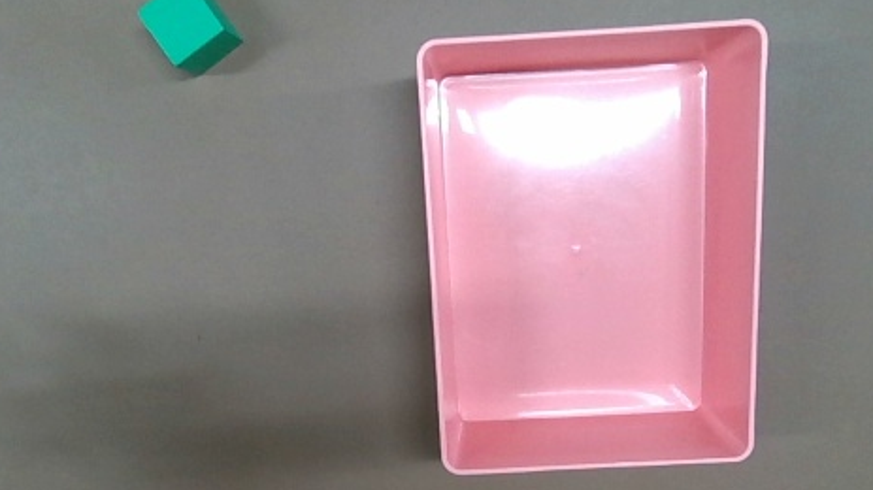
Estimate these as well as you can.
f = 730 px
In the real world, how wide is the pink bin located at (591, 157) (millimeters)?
255 mm.
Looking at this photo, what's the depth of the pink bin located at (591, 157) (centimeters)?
61.0 cm.
